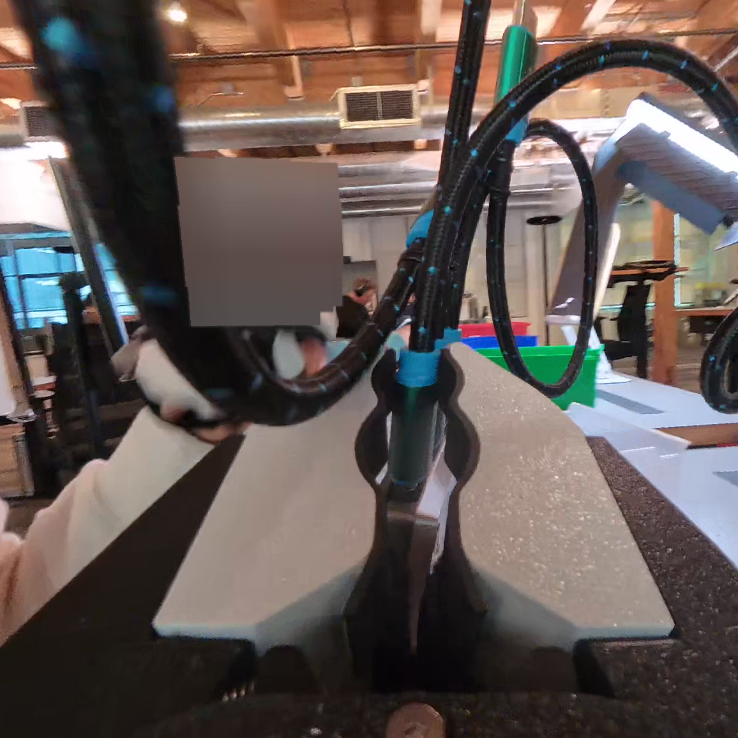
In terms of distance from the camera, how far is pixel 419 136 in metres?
4.84

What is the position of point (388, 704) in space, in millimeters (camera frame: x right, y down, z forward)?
(2, 34, 51)

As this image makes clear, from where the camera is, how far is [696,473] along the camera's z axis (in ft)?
2.02

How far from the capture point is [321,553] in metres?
0.07

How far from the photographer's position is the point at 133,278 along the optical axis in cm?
6.8

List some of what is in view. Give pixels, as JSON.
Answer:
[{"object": "braided HDMI cable", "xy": [641, 61]}]

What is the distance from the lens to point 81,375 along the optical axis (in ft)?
2.88

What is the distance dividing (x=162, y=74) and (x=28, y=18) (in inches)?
0.42

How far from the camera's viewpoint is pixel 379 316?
0.377 feet

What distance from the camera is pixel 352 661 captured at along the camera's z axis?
0.249ft

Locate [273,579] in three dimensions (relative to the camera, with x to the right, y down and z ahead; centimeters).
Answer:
(-1.2, 2.9, 7.0)

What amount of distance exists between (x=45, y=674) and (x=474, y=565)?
0.05 metres

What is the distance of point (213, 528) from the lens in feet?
0.26
